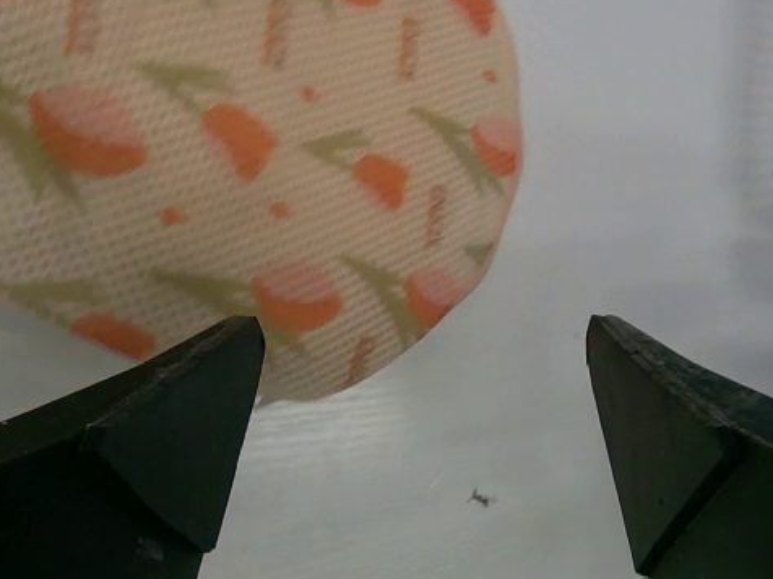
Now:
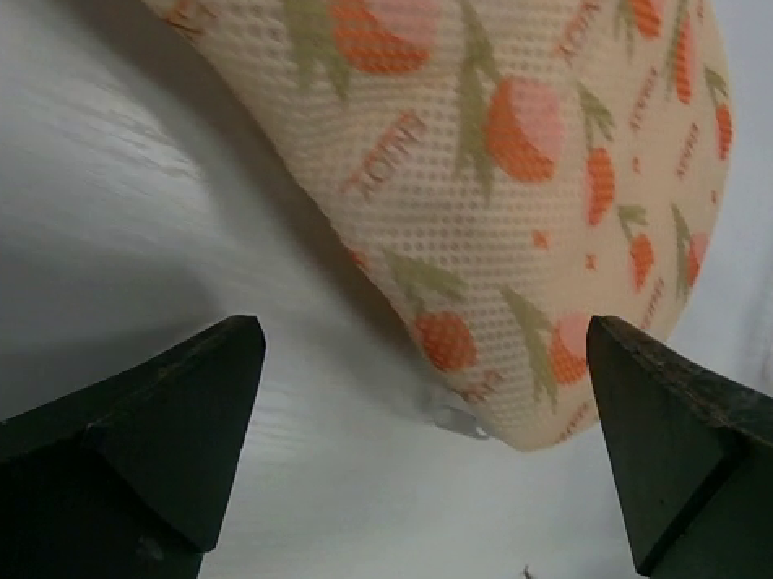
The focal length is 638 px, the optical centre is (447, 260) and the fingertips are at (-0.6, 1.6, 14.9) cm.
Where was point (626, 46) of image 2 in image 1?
out of view
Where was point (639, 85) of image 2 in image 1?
[256, 24]
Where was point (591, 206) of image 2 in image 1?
[239, 162]
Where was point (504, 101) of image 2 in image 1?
[44, 116]
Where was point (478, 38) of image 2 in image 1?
out of view
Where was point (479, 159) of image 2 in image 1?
[56, 173]
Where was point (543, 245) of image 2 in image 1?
[178, 221]
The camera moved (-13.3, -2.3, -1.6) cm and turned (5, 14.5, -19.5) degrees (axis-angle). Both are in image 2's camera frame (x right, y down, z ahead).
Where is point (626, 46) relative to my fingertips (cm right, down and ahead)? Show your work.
In image 1: out of view, so can't triangulate
Depth by eye: about 17.9 cm
Right of the camera = (x - centre x) * depth / focal length = (626 - 447) * 17.9 / 638 = 5.0 cm
Down from the camera = (y - centre y) * depth / focal length = (46 - 260) * 17.9 / 638 = -6.0 cm
From the fingertips = (right, down, depth) - fingertips = (5.0, -6.0, 17.9) - (-0.6, 1.6, 14.9) = (5.6, -7.6, 3.0) cm
Would the fingertips close on that exact spot? no
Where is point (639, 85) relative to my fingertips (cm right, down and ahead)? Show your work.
In image 1: (256, 24)
Lens distortion: small
With the camera's turn undone = (256, 24) rotated by (-5, -14.5, 19.5) degrees = (166, -16)
Parallax in x = 166 - 639 = -473 px
Pixels from centre = 166 - 447 = -281 px
Depth = (focal length * move right - pixels from centre * move ahead) / parallax = (638 * (-13.3) - (-281) * (-1.6)) / (-473) = (-8485.4 - 449.6) / (-473) = -8935 / (-473) = 18.9 cm
Right of the camera = (x - centre x) * depth / focal length = (639 - 447) * 18.9 / 638 = 5.7 cm
Down from the camera = (y - centre y) * depth / focal length = (85 - 260) * 18.9 / 638 = -5.2 cm
From the fingertips = (right, down, depth) - fingertips = (5.7, -5.2, 18.9) - (-0.6, 1.6, 14.9) = (6.3, -6.8, 4.0) cm
Would the fingertips close on that exact spot? no
